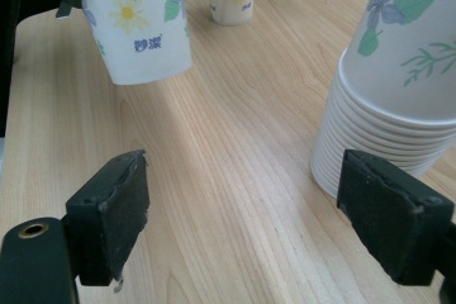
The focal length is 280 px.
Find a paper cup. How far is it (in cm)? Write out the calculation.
Position in the image: (138, 27)
Edges: (96, 42), (188, 42)
Size in the image = 188 - 96 = 92 px
True size ≈ 5.3 cm
Distance from the camera = focal length * true size / size in the image = 280 * 5.3 / 92 = 16.1 cm
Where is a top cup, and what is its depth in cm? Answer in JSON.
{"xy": [414, 66], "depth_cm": 11.0}
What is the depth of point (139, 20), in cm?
14.6
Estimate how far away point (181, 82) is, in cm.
29.8
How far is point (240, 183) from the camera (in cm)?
22.3
